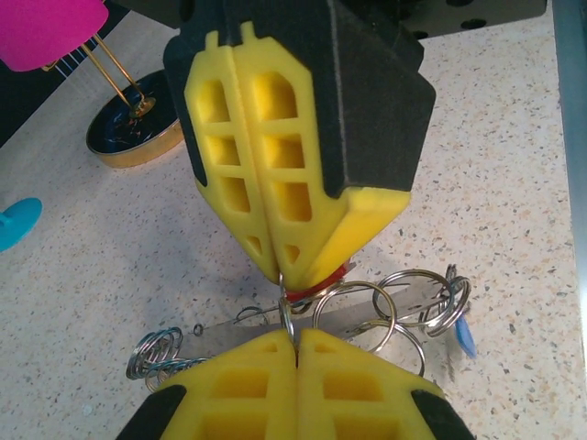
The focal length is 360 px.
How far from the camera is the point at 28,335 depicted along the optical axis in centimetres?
29.9

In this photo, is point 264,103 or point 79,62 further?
point 79,62

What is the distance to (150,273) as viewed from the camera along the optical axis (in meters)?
0.29

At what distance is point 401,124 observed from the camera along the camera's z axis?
0.09 metres

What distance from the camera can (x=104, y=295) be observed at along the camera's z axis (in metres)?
0.30

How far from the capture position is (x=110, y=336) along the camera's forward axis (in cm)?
27.1

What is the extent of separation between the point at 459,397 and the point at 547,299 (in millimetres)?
72

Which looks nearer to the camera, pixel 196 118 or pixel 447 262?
pixel 196 118

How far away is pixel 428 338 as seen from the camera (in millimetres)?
199

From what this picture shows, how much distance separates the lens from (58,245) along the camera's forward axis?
35.6 cm

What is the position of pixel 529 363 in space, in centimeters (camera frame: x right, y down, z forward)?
(11.9, 7.2, 17.8)

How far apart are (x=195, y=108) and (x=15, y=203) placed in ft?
1.51

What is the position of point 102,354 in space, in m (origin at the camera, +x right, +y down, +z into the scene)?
(-0.143, 0.101, 0.265)

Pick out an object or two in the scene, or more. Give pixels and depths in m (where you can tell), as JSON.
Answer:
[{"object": "blue key", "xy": [465, 334], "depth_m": 0.187}, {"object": "keyring", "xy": [413, 316]}]

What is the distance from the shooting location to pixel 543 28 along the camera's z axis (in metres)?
0.31

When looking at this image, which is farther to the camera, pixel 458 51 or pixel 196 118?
pixel 458 51

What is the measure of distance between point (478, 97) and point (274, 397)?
0.990 feet

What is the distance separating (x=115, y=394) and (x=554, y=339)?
0.27 metres
